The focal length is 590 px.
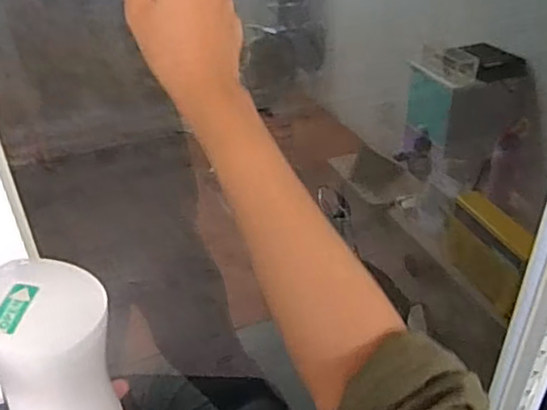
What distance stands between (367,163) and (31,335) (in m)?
1.802

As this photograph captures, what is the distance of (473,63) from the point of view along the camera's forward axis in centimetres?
276.3

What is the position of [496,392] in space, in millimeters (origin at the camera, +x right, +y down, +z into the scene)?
(434, 365, 1085)

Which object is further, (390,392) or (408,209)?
(408,209)

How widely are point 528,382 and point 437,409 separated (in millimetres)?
859

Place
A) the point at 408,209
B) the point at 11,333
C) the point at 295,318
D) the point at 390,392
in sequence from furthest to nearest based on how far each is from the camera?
the point at 408,209
the point at 295,318
the point at 390,392
the point at 11,333

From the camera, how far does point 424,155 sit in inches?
77.96

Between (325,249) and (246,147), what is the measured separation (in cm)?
8.2

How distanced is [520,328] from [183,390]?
1109mm

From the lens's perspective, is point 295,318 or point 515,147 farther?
point 515,147

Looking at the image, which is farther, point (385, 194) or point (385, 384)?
point (385, 194)

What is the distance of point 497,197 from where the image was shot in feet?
6.796

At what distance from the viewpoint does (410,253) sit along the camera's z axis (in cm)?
162.2

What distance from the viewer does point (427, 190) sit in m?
1.596

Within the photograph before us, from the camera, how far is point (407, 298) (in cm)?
184.7

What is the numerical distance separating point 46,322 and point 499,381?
1.024 meters

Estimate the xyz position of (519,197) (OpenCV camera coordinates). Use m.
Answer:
(0.862, -0.024, 2.009)

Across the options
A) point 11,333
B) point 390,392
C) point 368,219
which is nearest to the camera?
point 11,333

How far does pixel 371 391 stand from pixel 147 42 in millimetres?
261

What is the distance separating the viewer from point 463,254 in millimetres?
1492

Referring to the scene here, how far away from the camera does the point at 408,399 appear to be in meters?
0.295

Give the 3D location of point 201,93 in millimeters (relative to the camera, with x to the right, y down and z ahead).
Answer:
(-44, -70, 391)

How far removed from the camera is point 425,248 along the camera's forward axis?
1545 millimetres
